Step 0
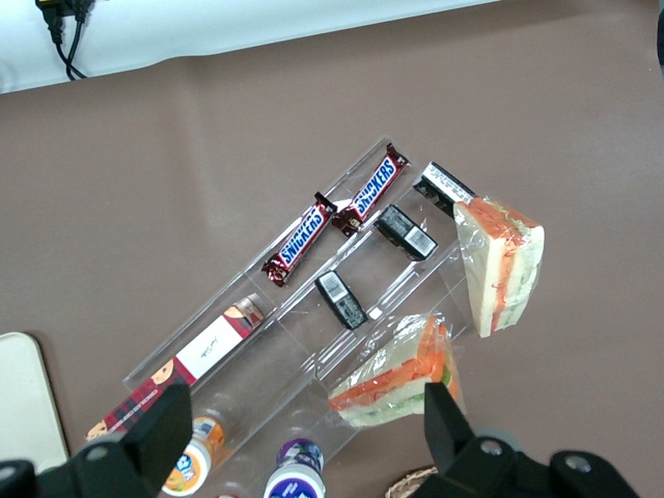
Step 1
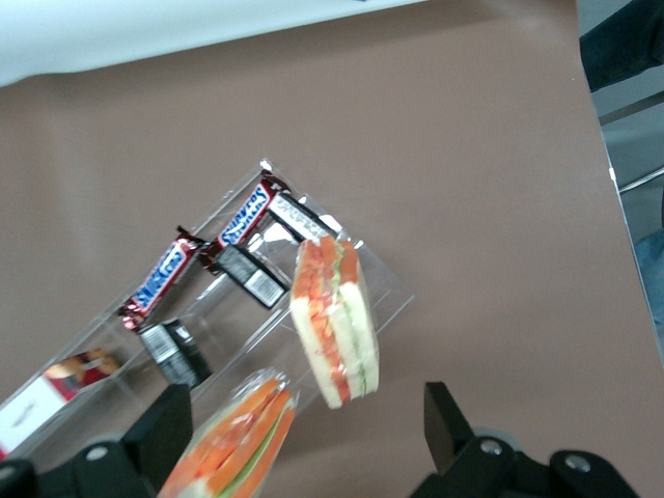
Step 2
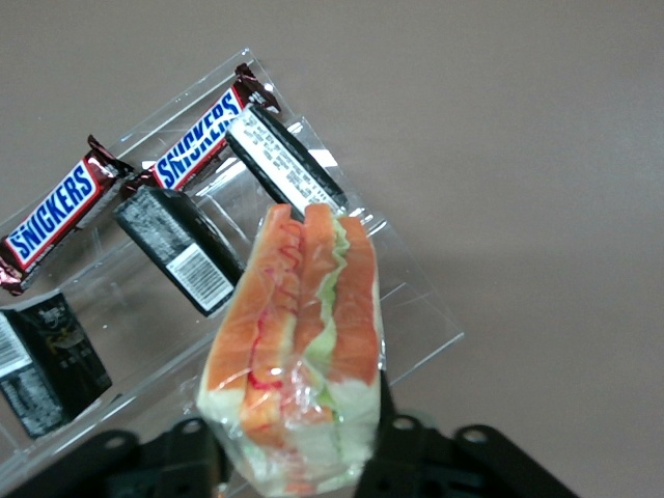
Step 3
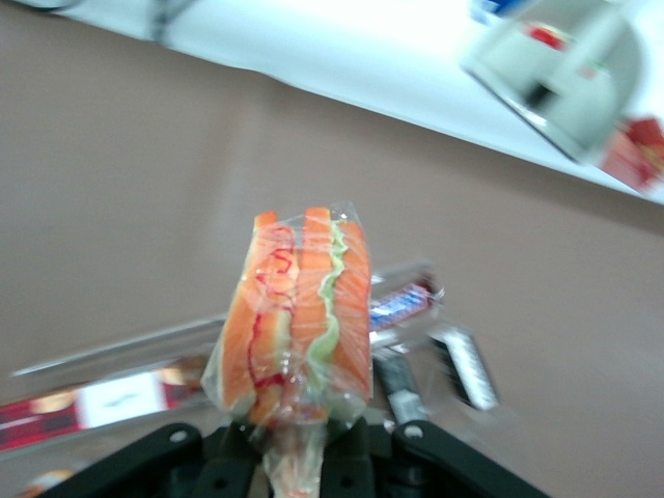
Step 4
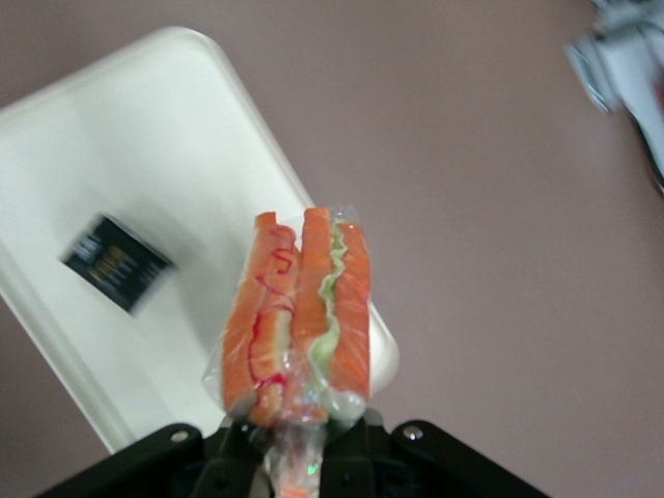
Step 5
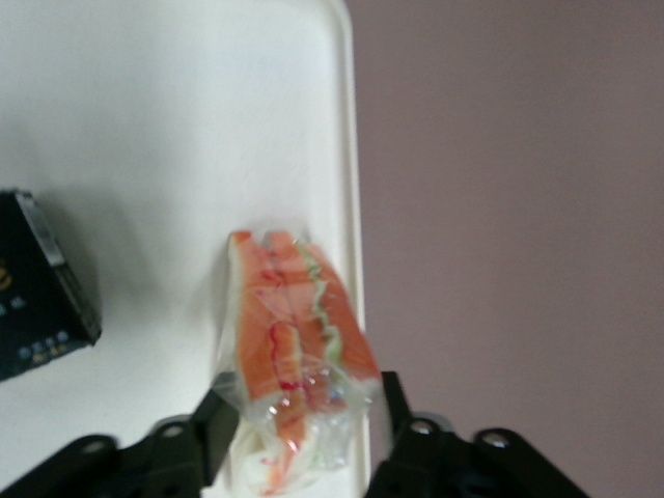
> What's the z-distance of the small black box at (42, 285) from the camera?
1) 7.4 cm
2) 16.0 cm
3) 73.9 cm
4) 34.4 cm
2
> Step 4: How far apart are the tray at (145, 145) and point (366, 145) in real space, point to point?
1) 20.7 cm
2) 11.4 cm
1
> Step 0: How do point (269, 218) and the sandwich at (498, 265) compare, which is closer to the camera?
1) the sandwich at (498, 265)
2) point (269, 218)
1
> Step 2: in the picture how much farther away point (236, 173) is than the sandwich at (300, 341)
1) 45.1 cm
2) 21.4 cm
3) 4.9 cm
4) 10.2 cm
2
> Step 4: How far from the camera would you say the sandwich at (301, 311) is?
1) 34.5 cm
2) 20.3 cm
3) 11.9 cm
3
